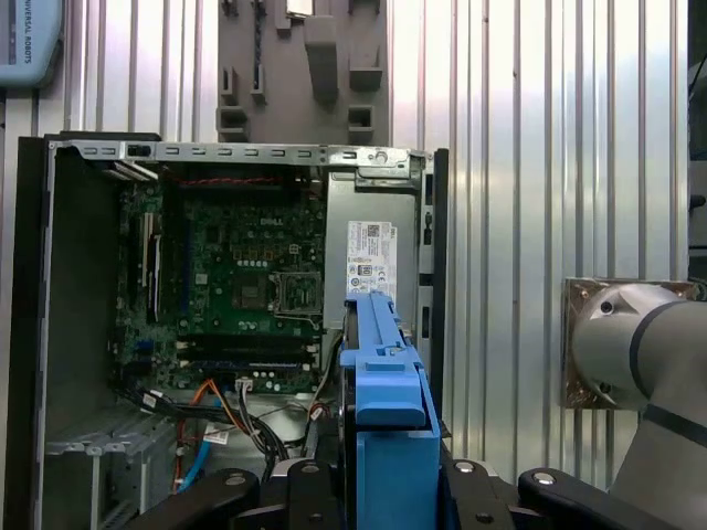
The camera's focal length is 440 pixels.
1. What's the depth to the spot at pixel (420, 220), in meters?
0.373
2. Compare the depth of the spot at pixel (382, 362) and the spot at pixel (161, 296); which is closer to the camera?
spot at pixel (382, 362)
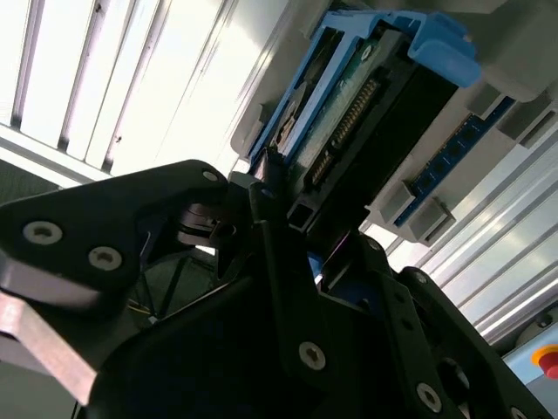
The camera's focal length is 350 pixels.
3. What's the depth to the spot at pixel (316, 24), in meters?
0.231
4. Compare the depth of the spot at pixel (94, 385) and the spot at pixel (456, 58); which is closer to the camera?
spot at pixel (94, 385)
